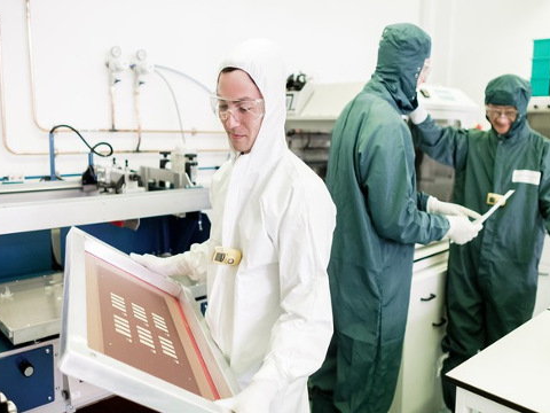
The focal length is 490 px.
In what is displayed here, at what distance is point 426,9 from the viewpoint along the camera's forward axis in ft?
14.0

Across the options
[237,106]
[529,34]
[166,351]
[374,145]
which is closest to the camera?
[166,351]

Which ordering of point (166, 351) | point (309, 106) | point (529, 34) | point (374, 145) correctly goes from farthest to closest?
point (529, 34) → point (309, 106) → point (374, 145) → point (166, 351)

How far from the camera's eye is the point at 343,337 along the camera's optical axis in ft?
5.50

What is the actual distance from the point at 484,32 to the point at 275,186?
12.3 ft

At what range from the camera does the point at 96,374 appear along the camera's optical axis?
1.87ft

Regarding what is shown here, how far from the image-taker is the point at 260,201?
40.2 inches

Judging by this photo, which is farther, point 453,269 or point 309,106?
point 309,106

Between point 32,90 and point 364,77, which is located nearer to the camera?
point 32,90

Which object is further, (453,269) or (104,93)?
(104,93)

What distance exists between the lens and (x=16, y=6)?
224cm

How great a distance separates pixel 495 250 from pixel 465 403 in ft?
3.34

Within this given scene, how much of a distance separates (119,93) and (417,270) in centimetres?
178

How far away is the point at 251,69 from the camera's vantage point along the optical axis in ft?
3.32

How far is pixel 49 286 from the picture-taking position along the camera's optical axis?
1609mm

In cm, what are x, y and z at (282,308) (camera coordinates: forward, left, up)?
(100, -2, -21)

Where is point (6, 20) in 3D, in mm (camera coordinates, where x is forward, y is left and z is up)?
(2219, 1218, 845)

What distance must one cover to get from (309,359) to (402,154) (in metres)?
0.85

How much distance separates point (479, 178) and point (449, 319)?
2.08 feet

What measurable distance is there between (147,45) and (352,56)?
1.79m

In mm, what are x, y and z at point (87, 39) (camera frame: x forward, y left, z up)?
(2485, 952, 848)

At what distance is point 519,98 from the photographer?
198 cm

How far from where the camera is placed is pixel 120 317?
0.82 m
